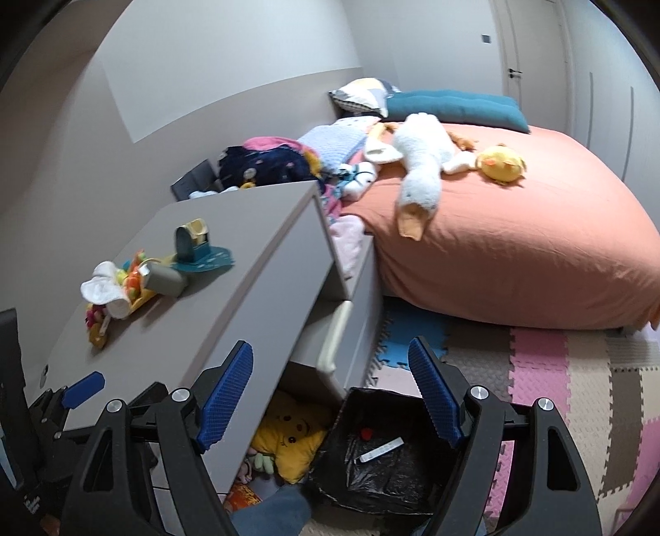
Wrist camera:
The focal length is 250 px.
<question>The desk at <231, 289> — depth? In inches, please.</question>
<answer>10.6 inches</answer>
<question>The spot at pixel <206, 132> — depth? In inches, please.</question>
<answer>26.6 inches</answer>
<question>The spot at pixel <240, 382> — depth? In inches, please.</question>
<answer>3.9 inches</answer>
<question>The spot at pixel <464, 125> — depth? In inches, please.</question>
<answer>51.3 inches</answer>
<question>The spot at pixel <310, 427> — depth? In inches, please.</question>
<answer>28.6 inches</answer>
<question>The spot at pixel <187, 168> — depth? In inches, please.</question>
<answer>25.3 inches</answer>
